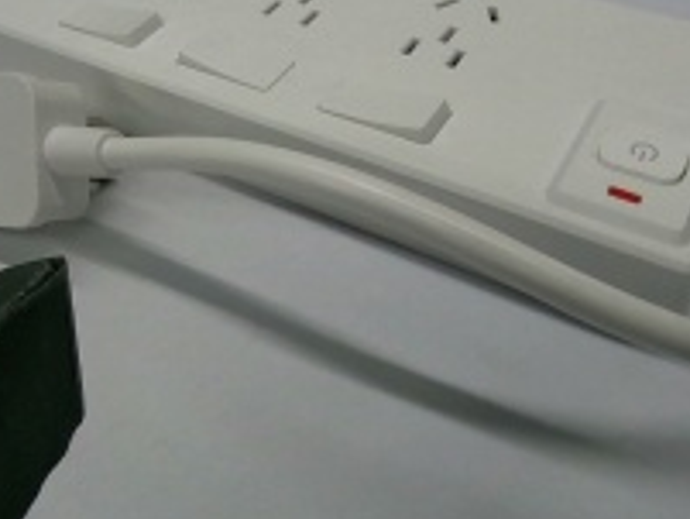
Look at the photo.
* **relative depth the point at x=101, y=214 wrt the point at x=413, y=211:** 50 millimeters
* **Distance (the point at x=156, y=283, the point at x=101, y=214):** 30 millimeters
* **the point at x=403, y=438 ↔ the point at x=688, y=493 distance:** 53 millimeters
